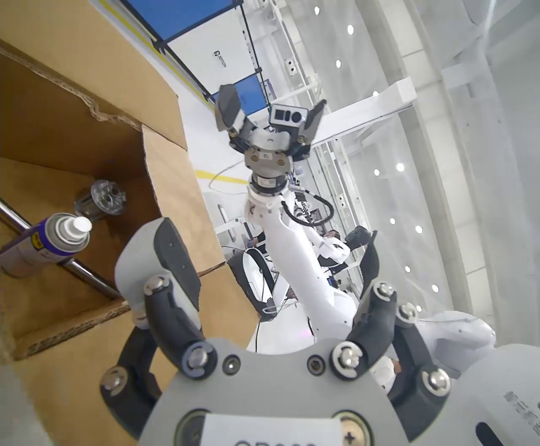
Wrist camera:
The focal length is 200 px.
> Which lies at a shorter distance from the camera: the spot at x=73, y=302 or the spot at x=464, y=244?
the spot at x=73, y=302
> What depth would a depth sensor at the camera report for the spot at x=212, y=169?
9.7 feet
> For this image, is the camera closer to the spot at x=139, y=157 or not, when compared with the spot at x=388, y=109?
yes
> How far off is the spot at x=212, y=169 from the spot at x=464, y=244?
27.7 feet
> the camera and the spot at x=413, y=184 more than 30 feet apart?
no
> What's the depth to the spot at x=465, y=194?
21.1 feet
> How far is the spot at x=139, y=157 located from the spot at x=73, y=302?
0.8 feet
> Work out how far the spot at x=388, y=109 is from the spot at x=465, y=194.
12.7 feet
